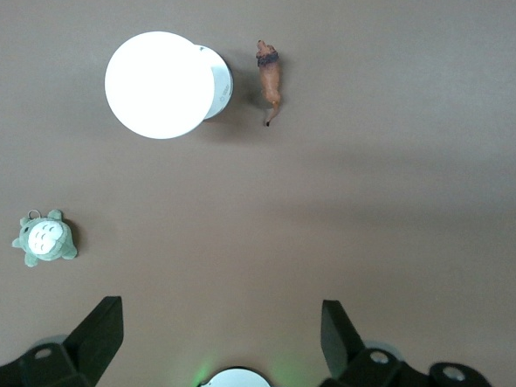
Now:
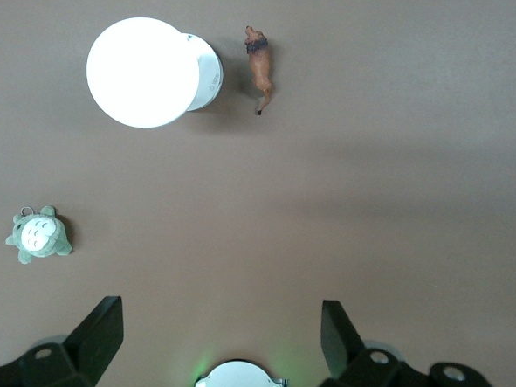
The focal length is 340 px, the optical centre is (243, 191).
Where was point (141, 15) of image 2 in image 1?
[156, 27]
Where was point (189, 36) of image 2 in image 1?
[201, 47]
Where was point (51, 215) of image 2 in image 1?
[58, 219]
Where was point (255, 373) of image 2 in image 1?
[255, 381]
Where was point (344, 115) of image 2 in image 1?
[350, 128]
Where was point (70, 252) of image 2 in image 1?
[75, 256]
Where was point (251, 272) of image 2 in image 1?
[254, 280]
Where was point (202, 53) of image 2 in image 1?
[214, 65]
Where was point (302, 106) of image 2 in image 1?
[310, 118]
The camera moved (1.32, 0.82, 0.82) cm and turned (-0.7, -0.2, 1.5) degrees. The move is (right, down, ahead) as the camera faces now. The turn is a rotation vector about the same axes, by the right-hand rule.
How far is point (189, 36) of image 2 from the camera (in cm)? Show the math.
Same point in image 1: (201, 47)
Lens distortion: small
With the camera's turn undone = (201, 47) rotated by (0.7, 0.2, -1.5) degrees = (198, 43)
Shift in x = 198 − 189 = 9 px, too small to triangulate
Depth ≈ 51.7 cm
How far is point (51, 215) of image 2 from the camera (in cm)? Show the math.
Same point in image 1: (58, 219)
Lens distortion: small
With the camera's turn undone = (58, 219) rotated by (0.7, 0.2, -1.5) degrees = (60, 220)
Shift in x = 60 − 51 = 9 px, too small to triangulate
Depth ≈ 63.4 cm
